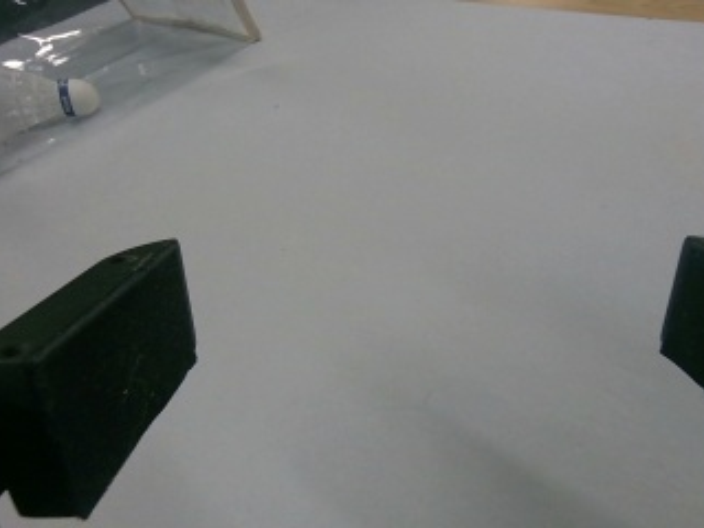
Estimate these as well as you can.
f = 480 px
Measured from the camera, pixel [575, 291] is eighteen centimetres away.
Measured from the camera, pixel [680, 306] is eight centimetres away.
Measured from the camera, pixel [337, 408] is seventeen centimetres away.
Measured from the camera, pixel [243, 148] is thirty centimetres away.
